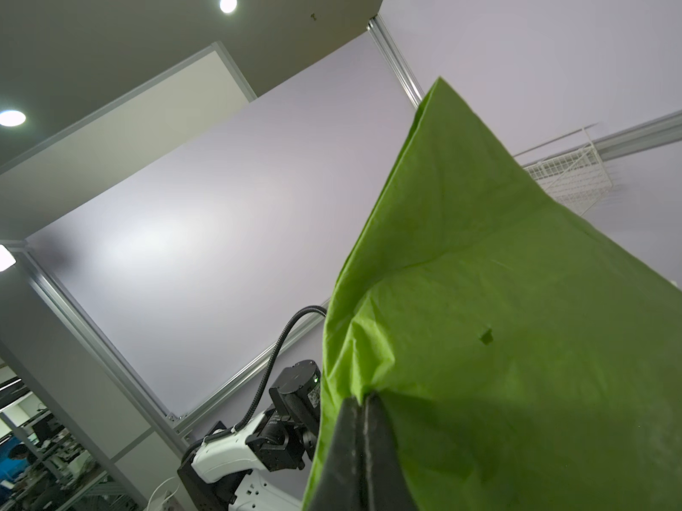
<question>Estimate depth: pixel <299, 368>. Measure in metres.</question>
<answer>Approximately 0.404 metres.</answer>
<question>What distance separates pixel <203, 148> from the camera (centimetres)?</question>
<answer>77.8 centimetres or so.</answer>
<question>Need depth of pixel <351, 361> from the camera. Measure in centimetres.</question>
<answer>Around 10.3 centimetres.</answer>
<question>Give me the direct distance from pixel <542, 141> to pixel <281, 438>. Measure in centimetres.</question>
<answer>The distance is about 72.5 centimetres.</answer>
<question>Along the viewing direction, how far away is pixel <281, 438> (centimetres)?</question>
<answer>41.2 centimetres or so.</answer>
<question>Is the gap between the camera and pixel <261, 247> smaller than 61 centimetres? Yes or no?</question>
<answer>no</answer>
